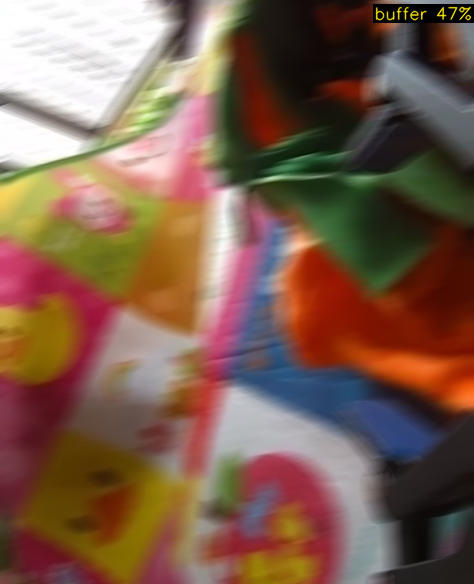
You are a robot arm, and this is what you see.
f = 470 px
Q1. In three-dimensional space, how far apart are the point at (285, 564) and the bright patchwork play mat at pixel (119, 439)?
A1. 37.6 cm

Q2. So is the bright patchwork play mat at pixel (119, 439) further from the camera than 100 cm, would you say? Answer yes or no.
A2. No

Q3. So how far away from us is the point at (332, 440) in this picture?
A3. 27.3 cm

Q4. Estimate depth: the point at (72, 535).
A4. 58.5 cm

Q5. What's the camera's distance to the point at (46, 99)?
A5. 263.2 cm

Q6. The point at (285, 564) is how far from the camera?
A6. 26.9 cm

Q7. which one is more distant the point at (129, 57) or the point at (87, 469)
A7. The point at (129, 57)

